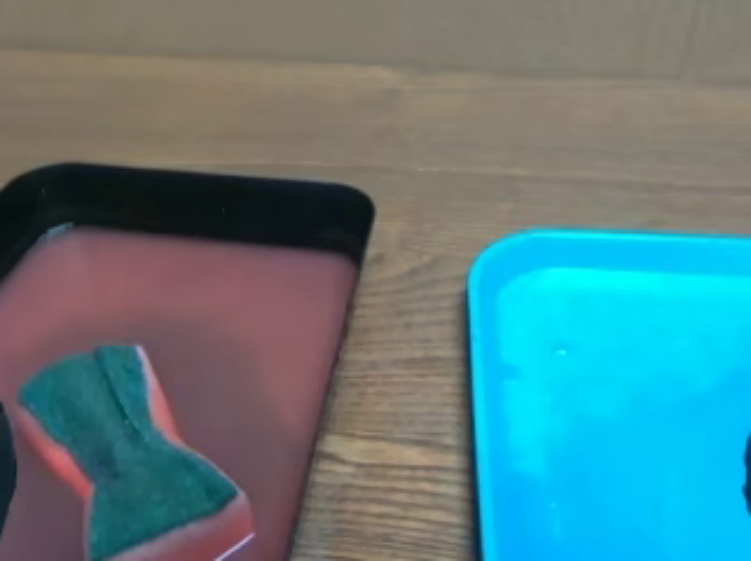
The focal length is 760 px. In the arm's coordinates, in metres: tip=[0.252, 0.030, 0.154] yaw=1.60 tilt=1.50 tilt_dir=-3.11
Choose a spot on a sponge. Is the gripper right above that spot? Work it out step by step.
Sponge: pixel (164, 506)
Where the gripper would land: below the picture
Offset right in the picture ≈ -0.066 m
Offset up in the picture ≈ 0.086 m
Picture right, in the arm's axes = (cos(yaw), sin(yaw)) = (cos(1.60), sin(1.60)) = (-0.029, 1.000)
Picture up, in the arm's axes = (-sin(yaw), cos(yaw)) = (-1.000, -0.029)
Move = offset right × picture right + offset up × picture up = -0.066 × (-0.029, 1.000) + 0.086 × (-1.000, -0.029) = (-0.084, -0.068) m
New position = tip + move = (0.252, 0.030) + (-0.084, -0.068) = (0.168, -0.038) m
Distance to move = √((-0.084)² + (-0.068)²) = 0.108 m
Lined up (within 0.02 m)? 0.108 ≥ 0.02, so no
